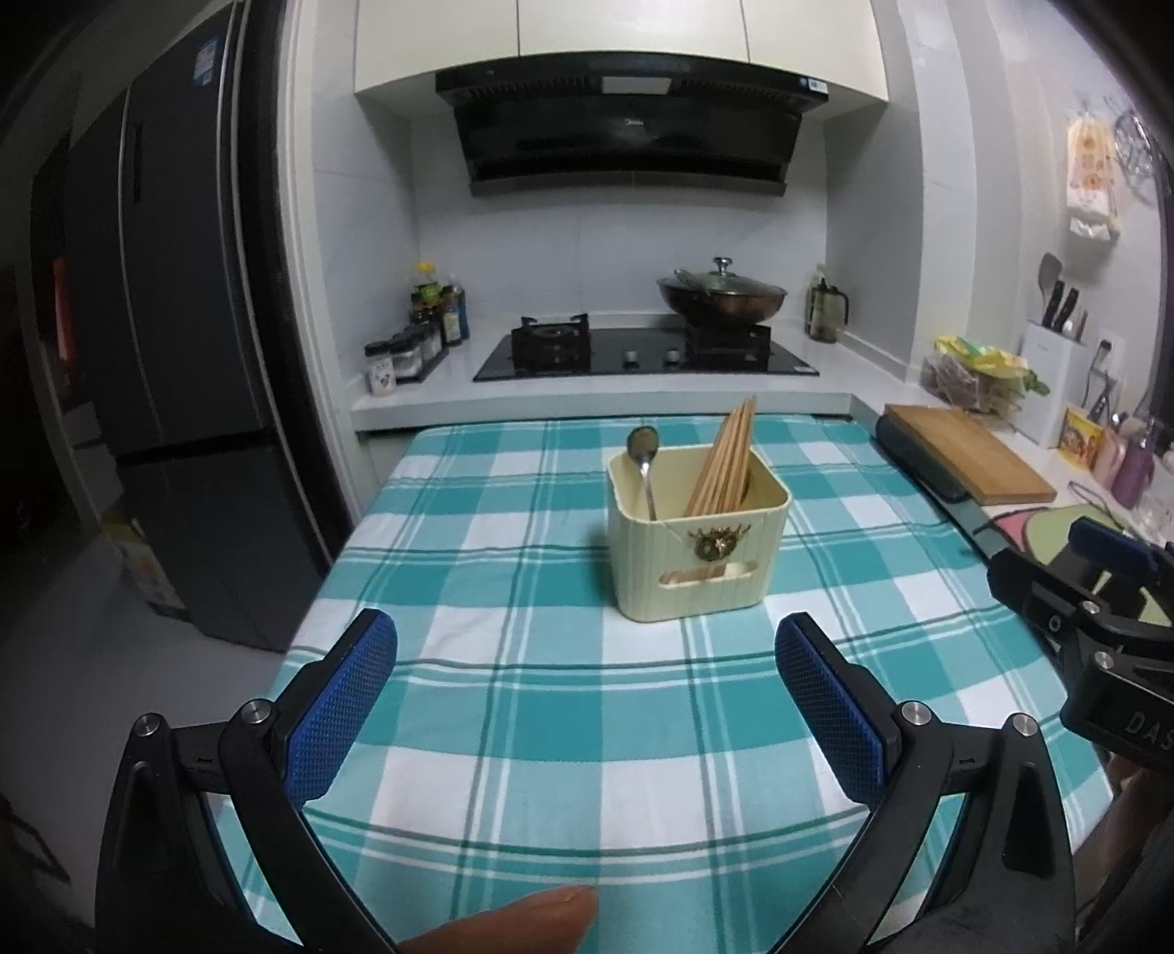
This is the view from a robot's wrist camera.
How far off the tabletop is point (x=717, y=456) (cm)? It's 11.6 cm up.
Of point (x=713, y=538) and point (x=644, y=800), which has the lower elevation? It's point (x=644, y=800).
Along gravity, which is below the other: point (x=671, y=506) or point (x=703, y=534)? Point (x=671, y=506) is lower.
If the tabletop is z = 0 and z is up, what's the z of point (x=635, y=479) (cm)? Its height is 9.0 cm.
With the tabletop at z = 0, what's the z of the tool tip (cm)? The drop is 24.3 cm.
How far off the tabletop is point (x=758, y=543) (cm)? Its height is 8.5 cm.
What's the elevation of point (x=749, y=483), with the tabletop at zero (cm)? Its height is 9.1 cm.
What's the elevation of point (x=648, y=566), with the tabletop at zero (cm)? It's 7.4 cm up.
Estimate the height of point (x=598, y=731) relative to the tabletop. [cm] It's 0.0 cm up.
